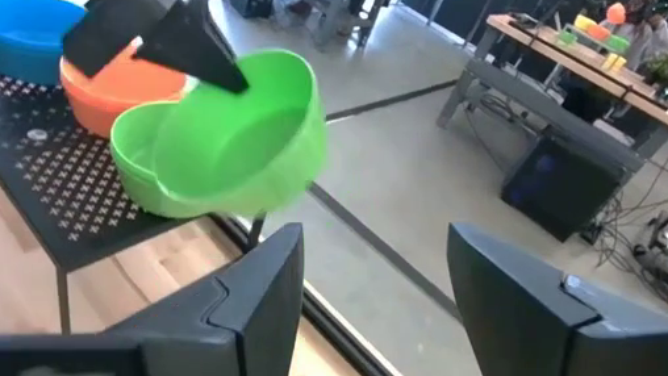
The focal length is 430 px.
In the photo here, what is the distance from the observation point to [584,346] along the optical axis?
0.192 ft

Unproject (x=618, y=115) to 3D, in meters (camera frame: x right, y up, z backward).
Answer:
(1.790, 0.459, -2.600)

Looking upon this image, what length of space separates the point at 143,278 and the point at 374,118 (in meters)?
2.52

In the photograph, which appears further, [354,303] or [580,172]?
[580,172]

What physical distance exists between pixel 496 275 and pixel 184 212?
0.34 meters

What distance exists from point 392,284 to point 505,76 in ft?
5.69

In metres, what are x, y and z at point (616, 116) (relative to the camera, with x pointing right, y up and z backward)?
(1.779, 0.452, -2.610)

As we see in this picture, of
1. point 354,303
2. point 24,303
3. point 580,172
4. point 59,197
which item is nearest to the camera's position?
point 59,197

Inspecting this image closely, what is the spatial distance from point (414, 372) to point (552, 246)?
1.38 meters

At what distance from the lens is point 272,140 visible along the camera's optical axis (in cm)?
31.3

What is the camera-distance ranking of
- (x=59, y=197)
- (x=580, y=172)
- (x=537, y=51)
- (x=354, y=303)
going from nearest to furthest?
(x=59, y=197)
(x=354, y=303)
(x=580, y=172)
(x=537, y=51)

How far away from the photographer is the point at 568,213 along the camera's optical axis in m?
2.43

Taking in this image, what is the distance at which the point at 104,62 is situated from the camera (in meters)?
0.21

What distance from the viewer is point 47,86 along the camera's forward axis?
47.0cm

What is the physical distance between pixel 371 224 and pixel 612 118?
1.80 metres

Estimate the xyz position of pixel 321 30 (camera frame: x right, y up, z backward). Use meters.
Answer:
(-0.102, 1.314, -3.524)

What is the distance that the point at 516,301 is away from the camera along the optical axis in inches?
2.96

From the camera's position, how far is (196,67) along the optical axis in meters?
0.29

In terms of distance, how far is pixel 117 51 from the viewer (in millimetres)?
206

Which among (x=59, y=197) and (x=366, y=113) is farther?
(x=366, y=113)

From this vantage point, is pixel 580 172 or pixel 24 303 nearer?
pixel 24 303

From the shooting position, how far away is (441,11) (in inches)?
184.40

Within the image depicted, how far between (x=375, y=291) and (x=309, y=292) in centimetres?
123.7
